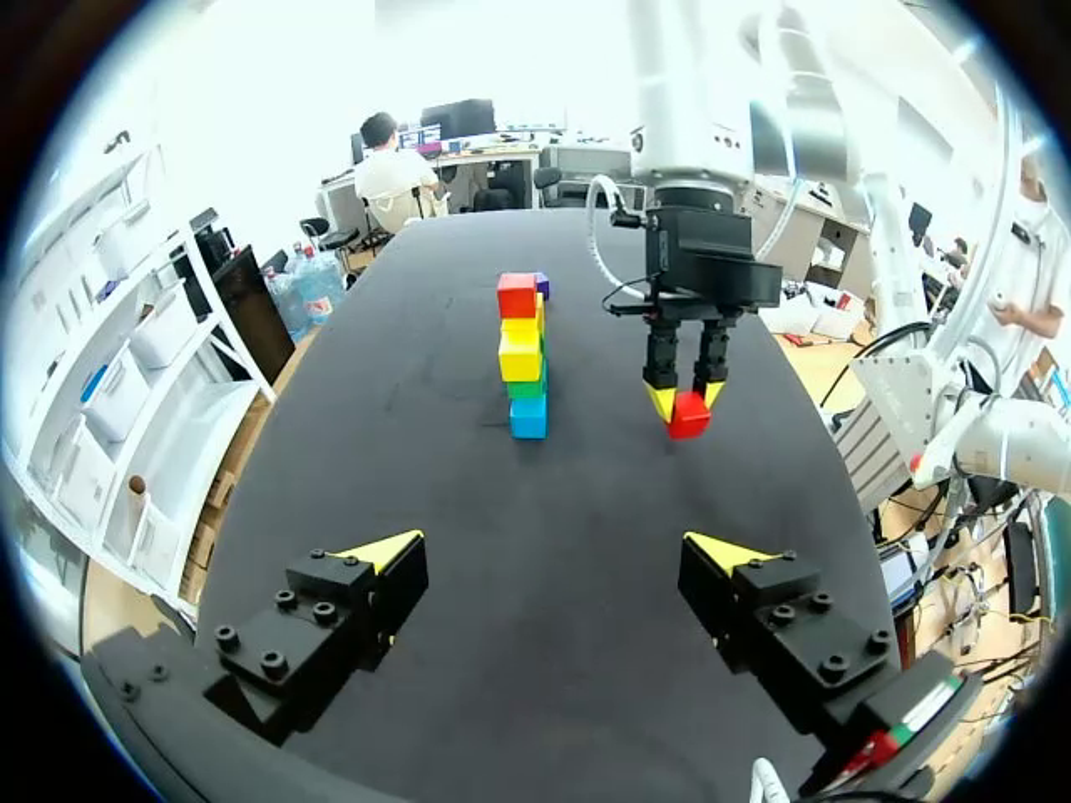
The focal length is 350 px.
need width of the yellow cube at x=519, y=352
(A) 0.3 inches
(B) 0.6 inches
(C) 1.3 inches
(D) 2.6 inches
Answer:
(C)
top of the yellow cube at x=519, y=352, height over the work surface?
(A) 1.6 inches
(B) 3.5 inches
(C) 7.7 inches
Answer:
(B)
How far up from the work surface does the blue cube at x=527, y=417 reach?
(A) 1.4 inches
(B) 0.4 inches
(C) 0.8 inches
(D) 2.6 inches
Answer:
(A)
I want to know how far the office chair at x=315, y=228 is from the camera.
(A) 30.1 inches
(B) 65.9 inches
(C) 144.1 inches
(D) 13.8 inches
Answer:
(B)
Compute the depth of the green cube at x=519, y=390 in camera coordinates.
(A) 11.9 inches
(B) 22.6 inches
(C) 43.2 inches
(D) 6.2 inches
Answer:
(A)
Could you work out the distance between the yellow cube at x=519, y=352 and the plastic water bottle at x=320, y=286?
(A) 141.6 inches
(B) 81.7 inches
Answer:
(B)
